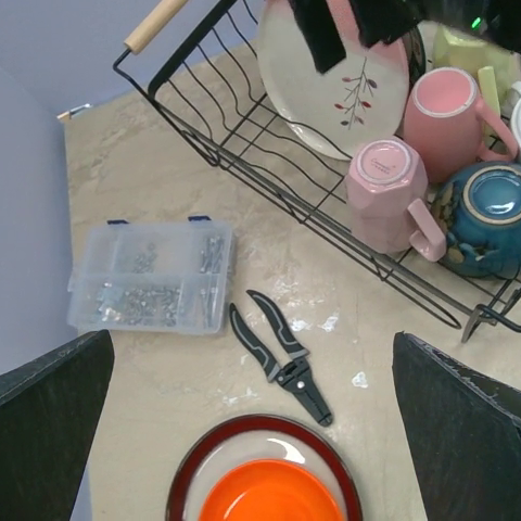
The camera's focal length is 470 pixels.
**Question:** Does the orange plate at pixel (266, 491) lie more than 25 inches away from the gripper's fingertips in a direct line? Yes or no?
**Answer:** no

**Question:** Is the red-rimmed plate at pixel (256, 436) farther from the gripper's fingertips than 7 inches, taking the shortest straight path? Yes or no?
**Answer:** yes

